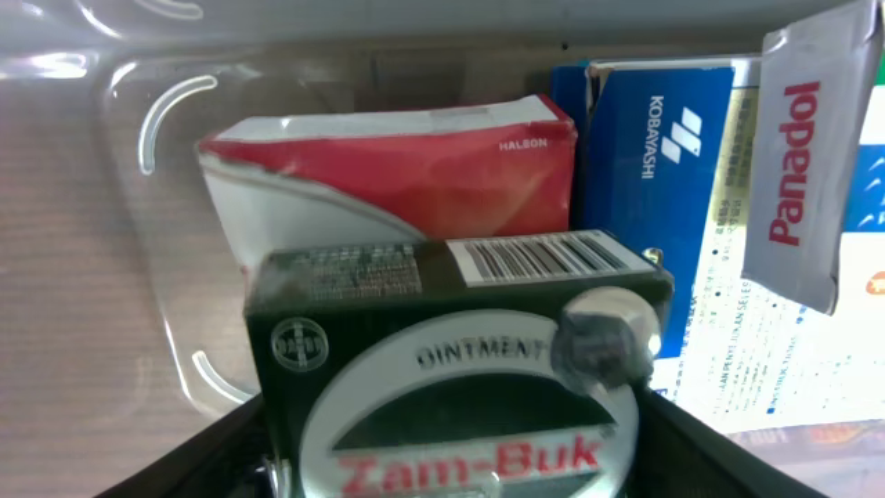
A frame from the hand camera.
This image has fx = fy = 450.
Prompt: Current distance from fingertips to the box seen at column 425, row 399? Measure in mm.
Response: 31 mm.

